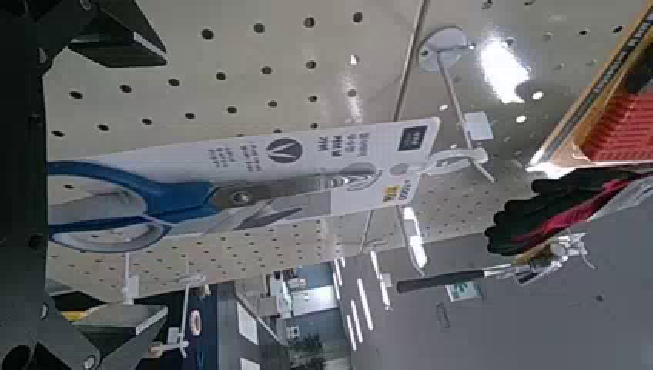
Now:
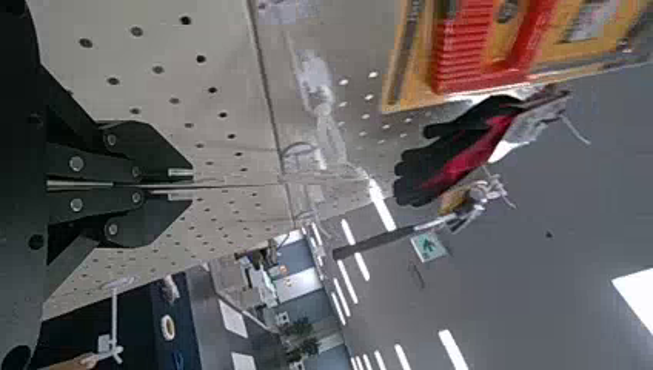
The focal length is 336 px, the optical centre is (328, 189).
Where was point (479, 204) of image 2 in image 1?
[558, 260]
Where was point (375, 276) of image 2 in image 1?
[396, 306]
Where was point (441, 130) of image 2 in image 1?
[548, 186]
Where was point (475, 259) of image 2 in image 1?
[508, 308]
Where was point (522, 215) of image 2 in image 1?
[569, 270]
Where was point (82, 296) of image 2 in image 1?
[159, 286]
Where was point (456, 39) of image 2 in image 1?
[635, 113]
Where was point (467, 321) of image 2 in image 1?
out of view
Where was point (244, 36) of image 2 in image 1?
[398, 78]
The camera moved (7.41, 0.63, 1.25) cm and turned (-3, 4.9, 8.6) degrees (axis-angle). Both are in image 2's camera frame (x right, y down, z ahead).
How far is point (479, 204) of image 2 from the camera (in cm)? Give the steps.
In image 1: (558, 260)
Lens distortion: small
Without the rotation = (558, 260) rotated by (3, -4.9, -8.6) degrees = (523, 208)
Parallax in x = 523 - 479 = 44 px
Pixels from centre = 523 - 328 = 195 px
Depth = (focal length * move right - pixels from centre * move ahead) / parallax = (336 * 7.41 - 195 * 1.25) / 44 = (2489.76 - 243.75) / 44 = 2246.01 / 44 = 51.0 cm
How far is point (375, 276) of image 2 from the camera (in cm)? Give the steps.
In image 1: (396, 306)
Lens distortion: small
Without the rotation = (396, 306) rotated by (3, -4.9, -8.6) degrees = (381, 276)
Parallax in x = 381 - 375 = 6 px, too small to triangulate
Estimated depth: about 363.1 cm
